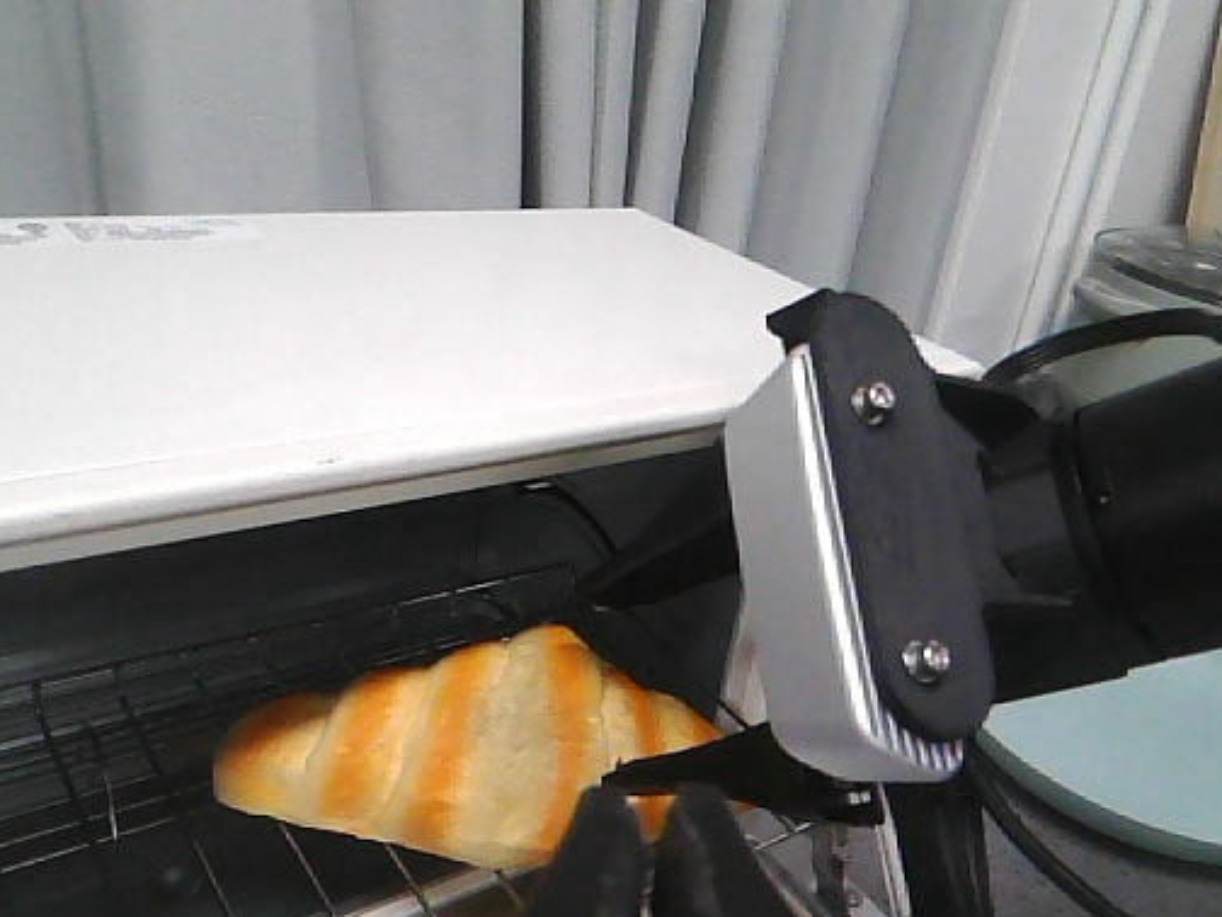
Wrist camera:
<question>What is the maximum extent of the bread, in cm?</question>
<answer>Along its longest axis, the bread measures 12.3 cm.</answer>
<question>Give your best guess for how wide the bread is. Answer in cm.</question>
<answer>The breadth of the bread is about 6.1 cm.</answer>
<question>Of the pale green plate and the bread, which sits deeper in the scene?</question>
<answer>Out of the pale green plate and the bread, the one further from the camera is the pale green plate.</answer>
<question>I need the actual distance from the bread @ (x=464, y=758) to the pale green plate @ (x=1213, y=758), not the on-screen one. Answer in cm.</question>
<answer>distance from the bread @ (x=464, y=758) to the pale green plate @ (x=1213, y=758) is roughly 38.1 cm</answer>
